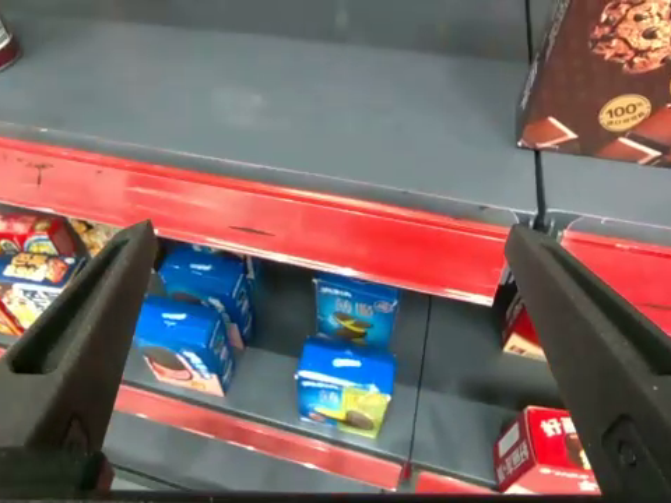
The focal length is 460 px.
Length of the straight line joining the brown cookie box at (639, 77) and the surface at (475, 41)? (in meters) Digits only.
0.137

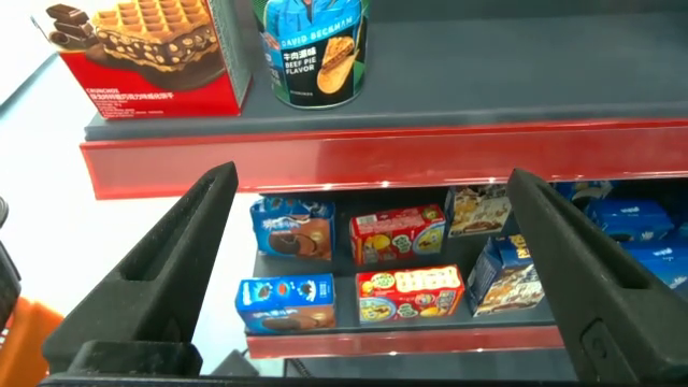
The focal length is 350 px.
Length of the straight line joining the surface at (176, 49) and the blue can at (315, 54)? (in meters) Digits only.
0.080

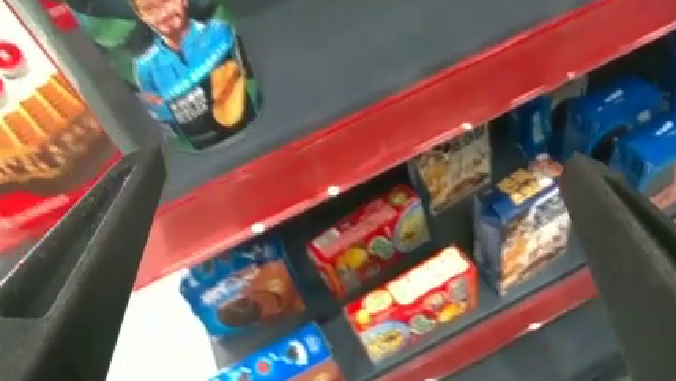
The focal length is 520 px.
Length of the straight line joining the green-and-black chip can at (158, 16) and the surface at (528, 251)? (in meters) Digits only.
0.485

